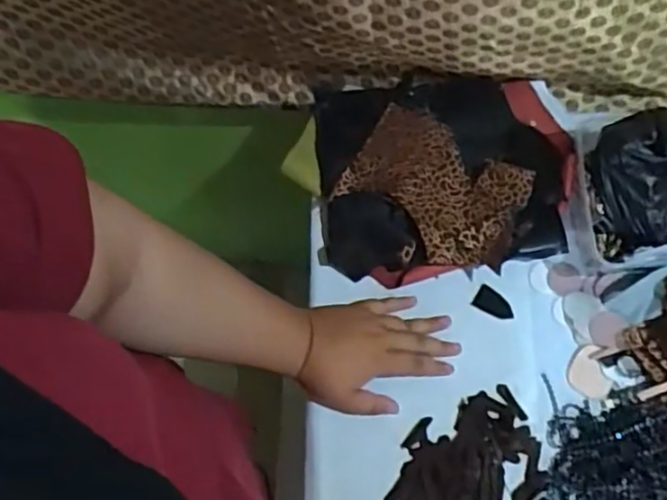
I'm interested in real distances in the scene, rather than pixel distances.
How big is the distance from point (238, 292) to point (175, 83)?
0.39 metres

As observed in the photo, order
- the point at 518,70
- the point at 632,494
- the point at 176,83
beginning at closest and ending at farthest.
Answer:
the point at 632,494, the point at 518,70, the point at 176,83

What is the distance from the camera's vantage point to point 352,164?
2.267 ft

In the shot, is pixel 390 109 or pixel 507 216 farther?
pixel 390 109

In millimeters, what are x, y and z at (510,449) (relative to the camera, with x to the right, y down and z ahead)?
(169, 190, 613)

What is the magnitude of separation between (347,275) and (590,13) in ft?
1.13

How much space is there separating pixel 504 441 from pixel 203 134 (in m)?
0.61

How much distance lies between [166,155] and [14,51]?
27.2cm

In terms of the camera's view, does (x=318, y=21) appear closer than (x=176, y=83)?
Yes

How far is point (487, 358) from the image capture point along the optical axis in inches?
25.63

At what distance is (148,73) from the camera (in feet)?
2.62

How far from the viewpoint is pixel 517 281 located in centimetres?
67.9

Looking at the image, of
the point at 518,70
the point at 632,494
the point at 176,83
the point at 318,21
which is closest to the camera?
the point at 632,494

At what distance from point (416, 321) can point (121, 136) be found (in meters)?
0.57

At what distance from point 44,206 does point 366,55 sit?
0.47 meters

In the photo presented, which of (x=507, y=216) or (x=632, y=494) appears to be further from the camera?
(x=507, y=216)

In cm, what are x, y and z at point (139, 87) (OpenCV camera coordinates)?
(-24.5, -20.6, 80.9)

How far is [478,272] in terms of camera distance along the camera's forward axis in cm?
67.8

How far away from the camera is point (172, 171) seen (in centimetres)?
100.4

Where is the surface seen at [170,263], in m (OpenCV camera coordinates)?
(-0.124, 0.010, 0.486)

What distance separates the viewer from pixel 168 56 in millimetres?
775

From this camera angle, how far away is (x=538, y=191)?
26.61 inches

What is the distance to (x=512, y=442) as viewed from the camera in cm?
61.5
